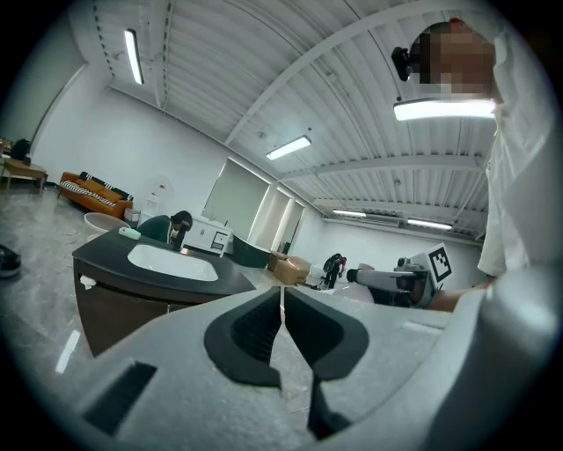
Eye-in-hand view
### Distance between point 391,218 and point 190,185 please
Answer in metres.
5.87 metres

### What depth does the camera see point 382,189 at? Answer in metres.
2.73 metres

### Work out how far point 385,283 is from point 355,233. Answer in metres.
5.46 metres

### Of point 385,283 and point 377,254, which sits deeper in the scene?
point 377,254

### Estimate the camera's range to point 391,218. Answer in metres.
3.55 metres

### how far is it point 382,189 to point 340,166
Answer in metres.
1.25 metres

